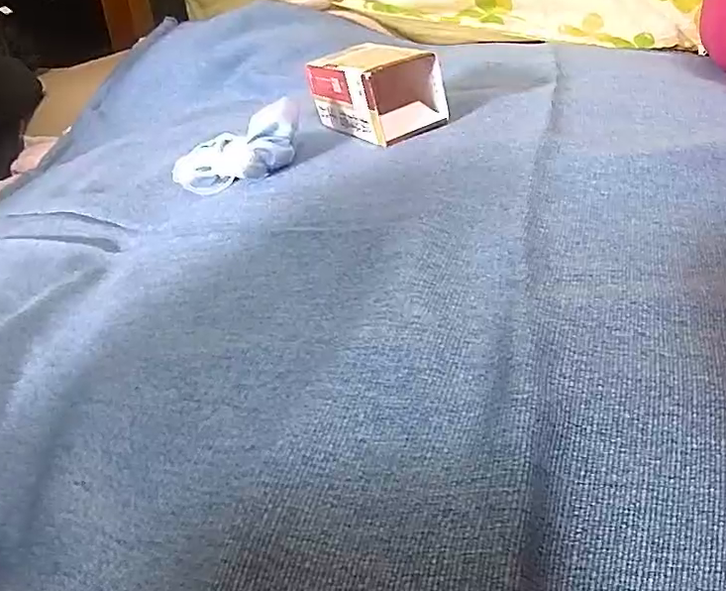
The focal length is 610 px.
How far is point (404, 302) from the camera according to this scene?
198mm

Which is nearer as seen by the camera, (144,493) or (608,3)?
(144,493)

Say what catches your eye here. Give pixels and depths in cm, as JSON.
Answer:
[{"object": "small carton", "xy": [376, 93], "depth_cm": 33.9}]

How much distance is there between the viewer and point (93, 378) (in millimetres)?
208

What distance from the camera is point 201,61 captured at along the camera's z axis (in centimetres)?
64.7

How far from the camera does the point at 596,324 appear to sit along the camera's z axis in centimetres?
17.0

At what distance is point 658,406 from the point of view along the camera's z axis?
0.14 metres

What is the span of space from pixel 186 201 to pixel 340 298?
0.18 m

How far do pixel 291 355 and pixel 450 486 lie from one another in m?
0.07

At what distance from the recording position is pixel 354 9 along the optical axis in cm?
73.0

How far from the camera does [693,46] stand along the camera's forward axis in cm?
70.4

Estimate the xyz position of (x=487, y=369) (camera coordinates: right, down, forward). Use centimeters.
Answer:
(3.4, 2.0, 16.2)

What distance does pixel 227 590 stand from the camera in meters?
0.12

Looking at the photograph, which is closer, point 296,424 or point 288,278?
point 296,424

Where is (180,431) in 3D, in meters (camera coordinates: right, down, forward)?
(-0.054, 0.037, 0.169)

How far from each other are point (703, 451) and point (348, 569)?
0.289 feet

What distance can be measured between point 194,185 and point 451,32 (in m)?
0.51

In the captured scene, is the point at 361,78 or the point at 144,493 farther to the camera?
the point at 361,78
